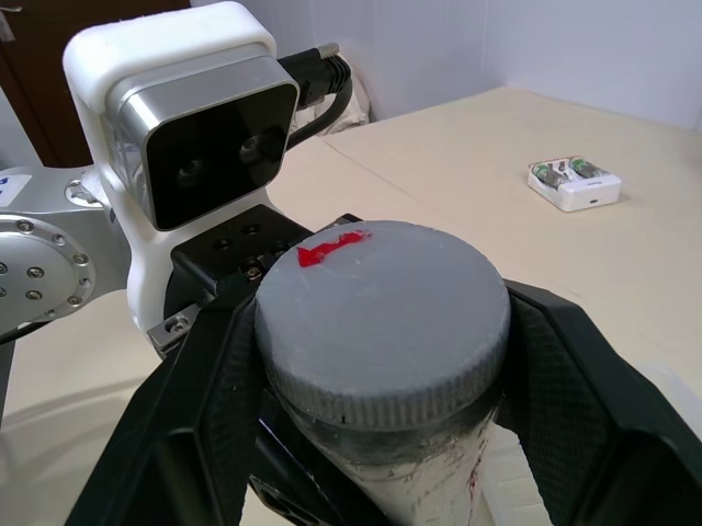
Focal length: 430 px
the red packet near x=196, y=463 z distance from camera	red packet not visible
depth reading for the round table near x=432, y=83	not in frame
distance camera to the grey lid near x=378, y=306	79 mm
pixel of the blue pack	no blue pack visible
